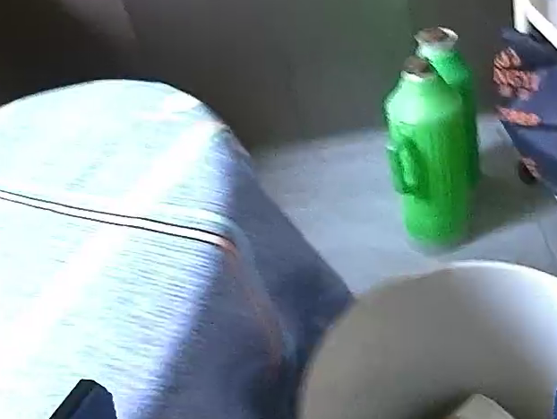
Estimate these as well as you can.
If the robot turned its wrist camera as little as possible so that the white round bin near column 474, row 327 ended up dead centre, would it turn right or left?
right
Would a person facing the camera need to reach to their right to get the green plastic bottle near column 424, row 109?
no
